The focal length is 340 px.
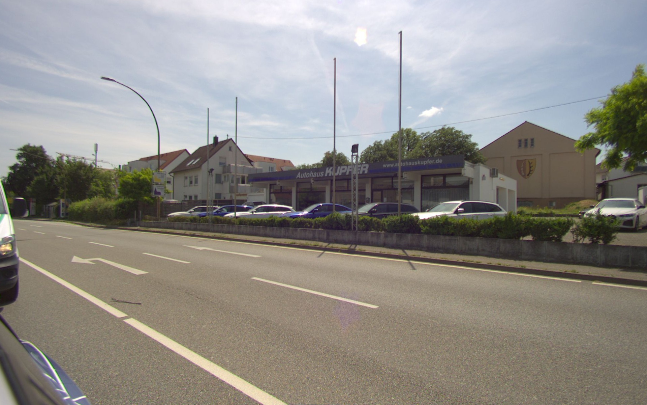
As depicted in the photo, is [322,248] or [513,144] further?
[513,144]

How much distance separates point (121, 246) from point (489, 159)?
166ft

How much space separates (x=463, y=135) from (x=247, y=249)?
41004 millimetres

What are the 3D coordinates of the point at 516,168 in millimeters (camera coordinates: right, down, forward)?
(28576, -4538, 48534)

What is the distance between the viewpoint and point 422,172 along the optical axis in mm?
21512

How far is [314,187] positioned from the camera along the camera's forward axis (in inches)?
1189

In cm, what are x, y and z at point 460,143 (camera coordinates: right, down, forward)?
(1842, -727, 4357)

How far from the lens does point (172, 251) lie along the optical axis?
38.4 feet

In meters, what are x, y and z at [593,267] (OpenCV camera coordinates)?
(5.76, 1.34, 7.03)

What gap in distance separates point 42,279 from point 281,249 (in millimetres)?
6475

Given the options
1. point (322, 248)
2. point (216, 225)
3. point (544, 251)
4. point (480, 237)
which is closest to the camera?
point (544, 251)

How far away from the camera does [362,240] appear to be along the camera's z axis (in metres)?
11.7

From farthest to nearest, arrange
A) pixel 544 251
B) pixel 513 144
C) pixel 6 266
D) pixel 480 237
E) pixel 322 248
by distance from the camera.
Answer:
pixel 513 144 → pixel 322 248 → pixel 480 237 → pixel 544 251 → pixel 6 266

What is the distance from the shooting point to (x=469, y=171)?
20.2 metres

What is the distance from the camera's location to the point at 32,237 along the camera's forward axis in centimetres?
1926

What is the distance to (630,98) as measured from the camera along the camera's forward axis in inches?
282

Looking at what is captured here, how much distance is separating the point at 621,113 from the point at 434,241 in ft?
16.5

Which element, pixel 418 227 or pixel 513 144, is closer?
pixel 418 227

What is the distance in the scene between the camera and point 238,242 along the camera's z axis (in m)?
14.3

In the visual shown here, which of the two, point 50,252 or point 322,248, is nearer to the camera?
point 322,248

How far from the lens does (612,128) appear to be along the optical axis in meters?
7.57

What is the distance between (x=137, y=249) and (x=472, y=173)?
1851cm

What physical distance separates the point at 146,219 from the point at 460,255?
76.8 ft
